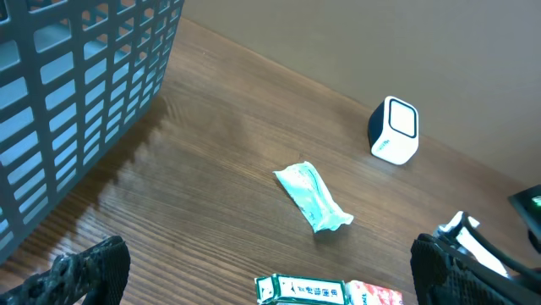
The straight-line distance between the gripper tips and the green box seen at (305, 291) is 248 mm.
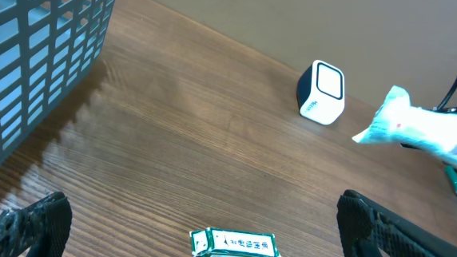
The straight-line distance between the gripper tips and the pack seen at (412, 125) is 297 mm.
